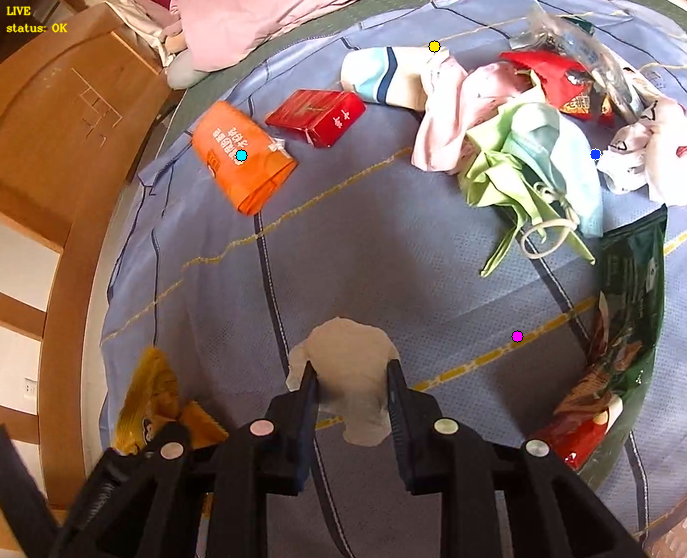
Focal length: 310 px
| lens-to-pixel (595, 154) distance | 0.15 metres |
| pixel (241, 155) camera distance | 0.25 metres |
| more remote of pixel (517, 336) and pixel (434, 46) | pixel (434, 46) |
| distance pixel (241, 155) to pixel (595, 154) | 0.29 metres |
